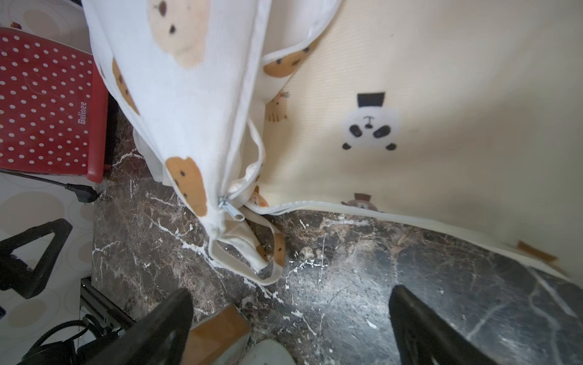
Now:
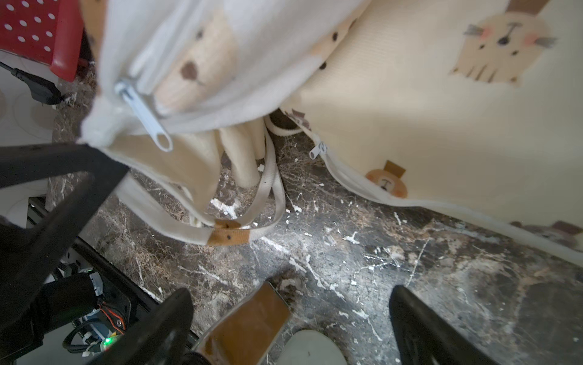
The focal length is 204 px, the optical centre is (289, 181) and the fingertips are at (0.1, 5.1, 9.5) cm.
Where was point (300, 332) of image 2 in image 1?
[260, 343]
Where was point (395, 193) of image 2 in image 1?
[261, 205]
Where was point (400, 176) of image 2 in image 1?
[258, 192]
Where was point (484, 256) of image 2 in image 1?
[363, 238]
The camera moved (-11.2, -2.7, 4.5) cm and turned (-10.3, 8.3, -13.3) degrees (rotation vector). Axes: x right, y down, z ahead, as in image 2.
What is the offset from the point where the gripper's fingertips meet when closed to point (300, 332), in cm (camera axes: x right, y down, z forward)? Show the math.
In image 1: (260, 343)
Lens distortion: small
With the camera's turn undone = (260, 343) rotated by (10.3, -8.3, 13.3) degrees = (204, 283)
Parallax in x = 204 - 300 = -96 px
Pixels from centre = 204 - 289 = -85 px
Depth = (focal length * move right - pixels from centre * move ahead) / parallax = (204 * (-11.2) - (-85) * 4.5) / (-96) = (-2284.8 - (-382.5)) / (-96) = -1902.3 / (-96) = 19.8 cm
Right of the camera: about 1.0 cm
Down from the camera: about 13.7 cm
From the fingertips = (right, down, depth) - fingertips = (1.0, 13.7, 19.8) - (0.1, 5.1, 9.5) = (0.9, 8.6, 10.3) cm
Would the fingertips close on that exact spot? no
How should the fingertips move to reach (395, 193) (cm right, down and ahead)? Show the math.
In image 1: (261, 205)
Lens distortion: small
With the camera's turn undone = (261, 205) rotated by (10.3, -8.3, 13.3) degrees = (230, 158)
Parallax in x = 230 - 395 = -165 px
Pixels from centre = 230 - 289 = -59 px
Depth = (focal length * move right - pixels from centre * move ahead) / parallax = (204 * (-11.2) - (-59) * 4.5) / (-165) = (-2284.8 - (-265.5)) / (-165) = -2019.3 / (-165) = 12.2 cm
Right of the camera = (x - centre x) * depth / focal length = (395 - 289) * 12.2 / 204 = 6.3 cm
Down from the camera = (y - centre y) * depth / focal length = (193 - 181) * 12.2 / 204 = 0.7 cm
From the fingertips = (right, down, depth) - fingertips = (6.3, 0.7, 12.2) - (0.1, 5.1, 9.5) = (6.2, -4.4, 2.7) cm
Would the fingertips close on that exact spot? no
